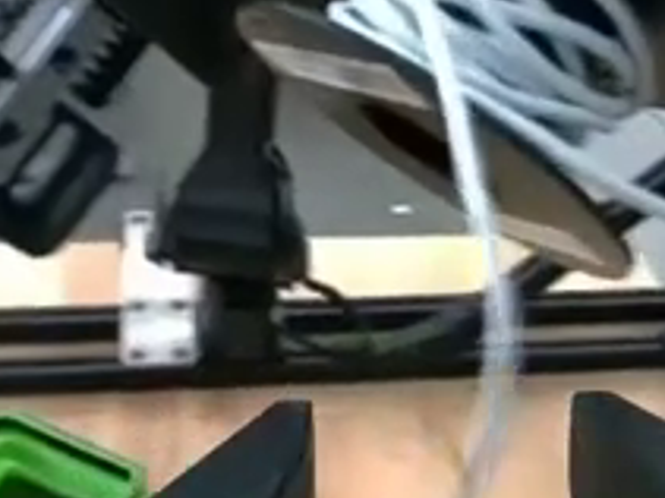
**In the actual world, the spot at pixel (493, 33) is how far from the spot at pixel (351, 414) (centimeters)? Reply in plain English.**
A straight line from the spot at pixel (493, 33) to the spot at pixel (351, 414) would be 60.1cm long.

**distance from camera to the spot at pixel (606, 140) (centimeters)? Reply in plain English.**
Looking through the camera, the spot at pixel (606, 140) is about 14.4cm away.

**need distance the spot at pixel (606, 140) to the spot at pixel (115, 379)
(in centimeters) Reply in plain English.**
Straight-line distance, the spot at pixel (606, 140) to the spot at pixel (115, 379): 61.6cm.

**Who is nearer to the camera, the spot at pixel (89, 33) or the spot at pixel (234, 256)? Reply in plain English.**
Of the spot at pixel (89, 33) and the spot at pixel (234, 256), the shallower in depth is the spot at pixel (89, 33).

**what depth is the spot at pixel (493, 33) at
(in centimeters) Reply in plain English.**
Looking through the camera, the spot at pixel (493, 33) is about 13.7cm away.

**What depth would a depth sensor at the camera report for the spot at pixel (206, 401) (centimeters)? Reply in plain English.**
In this image, the depth of the spot at pixel (206, 401) is roughly 71.9cm.

